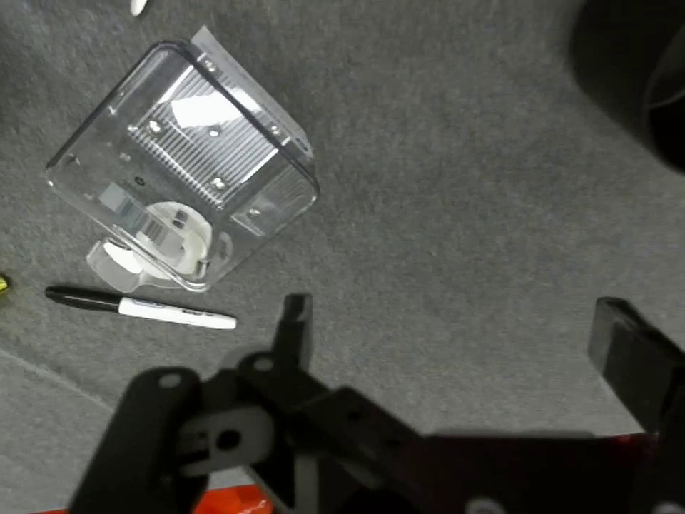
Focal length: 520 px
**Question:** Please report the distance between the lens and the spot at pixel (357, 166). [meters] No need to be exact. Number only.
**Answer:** 0.33

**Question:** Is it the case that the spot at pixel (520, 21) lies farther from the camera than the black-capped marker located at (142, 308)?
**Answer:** No.

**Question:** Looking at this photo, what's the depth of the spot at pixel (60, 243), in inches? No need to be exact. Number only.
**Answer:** 15

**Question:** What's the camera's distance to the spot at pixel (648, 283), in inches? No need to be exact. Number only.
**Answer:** 15

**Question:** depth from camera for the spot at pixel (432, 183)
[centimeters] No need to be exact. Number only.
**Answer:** 34

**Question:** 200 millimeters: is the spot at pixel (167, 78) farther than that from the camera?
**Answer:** Yes.

